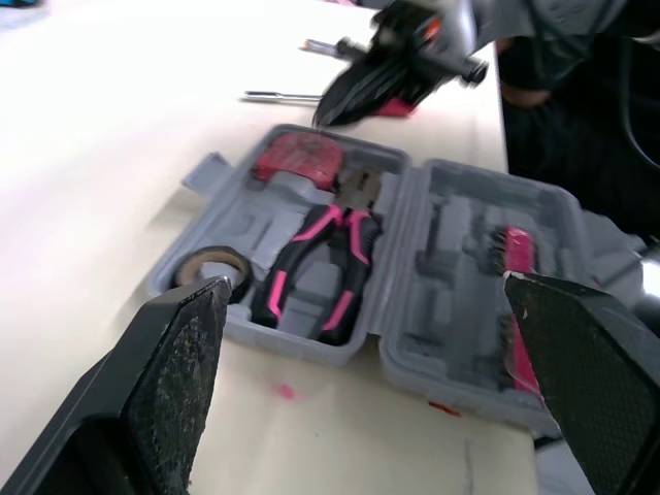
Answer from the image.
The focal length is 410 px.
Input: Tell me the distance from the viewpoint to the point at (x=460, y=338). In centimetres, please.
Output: Estimated at 21.5 centimetres.
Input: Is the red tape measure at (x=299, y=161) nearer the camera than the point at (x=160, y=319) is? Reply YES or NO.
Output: NO
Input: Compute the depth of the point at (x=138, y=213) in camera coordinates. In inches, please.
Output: Approximately 10.1 inches.
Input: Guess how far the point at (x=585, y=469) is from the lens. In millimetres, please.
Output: The depth is 72 millimetres.
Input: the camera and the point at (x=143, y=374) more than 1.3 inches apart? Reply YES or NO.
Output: YES
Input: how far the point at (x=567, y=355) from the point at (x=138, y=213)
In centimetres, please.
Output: Around 25.3 centimetres.
